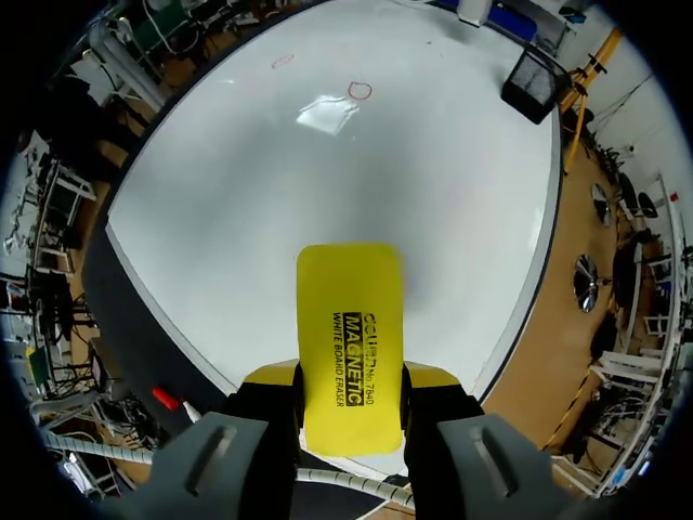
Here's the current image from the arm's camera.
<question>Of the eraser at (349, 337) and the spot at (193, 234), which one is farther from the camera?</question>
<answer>The spot at (193, 234)</answer>
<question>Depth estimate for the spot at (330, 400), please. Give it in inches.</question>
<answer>Around 3.3 inches</answer>
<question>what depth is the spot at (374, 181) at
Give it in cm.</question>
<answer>Around 19.7 centimetres</answer>
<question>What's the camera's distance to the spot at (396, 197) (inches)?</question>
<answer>Around 7.6 inches</answer>
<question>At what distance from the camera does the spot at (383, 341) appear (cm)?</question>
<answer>Around 9.2 centimetres</answer>
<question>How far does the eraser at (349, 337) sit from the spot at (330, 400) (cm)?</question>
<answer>Around 2.9 centimetres</answer>
